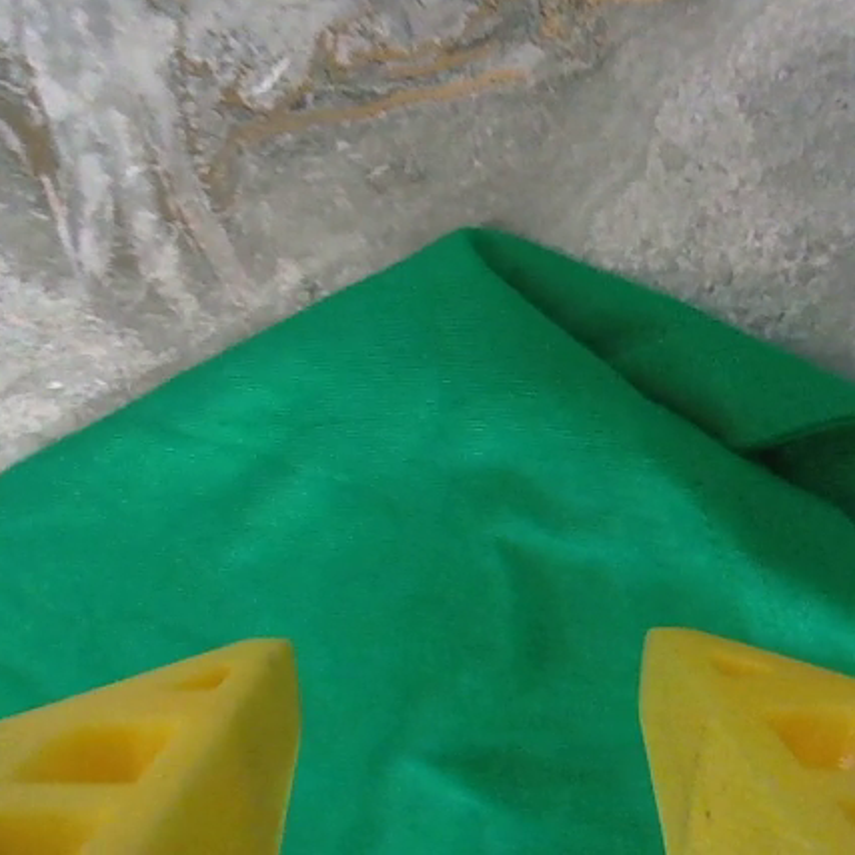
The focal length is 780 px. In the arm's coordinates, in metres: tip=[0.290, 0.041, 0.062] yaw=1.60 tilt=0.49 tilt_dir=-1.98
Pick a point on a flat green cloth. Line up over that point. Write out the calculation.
Flat green cloth: at (421, 497)
Spot straight below the gripper: (568, 542)
Offset right in the image ~ -0.028 m
Offset up in the image ~ 0.002 m
Image right, in the arm's axes = (cos(yaw), sin(yaw)) = (cos(1.60), sin(1.60)) = (-0.029, 1.000)
Image up, in the arm's axes = (-sin(yaw), cos(yaw)) = (-1.000, -0.029)
Move = offset right * image right + offset up * image up = -0.028 * (-0.029, 1.000) + 0.002 * (-1.000, -0.029) = (-0.001, -0.028) m
New position = tip + move = (0.290, 0.041) + (-0.001, -0.028) = (0.289, 0.013) m
Distance to move = sqrt((-0.001)**2 + (-0.028)**2) = 0.028 m
Lined up to begin with (within 0.02 m)? 0.028 >= 0.02, so no
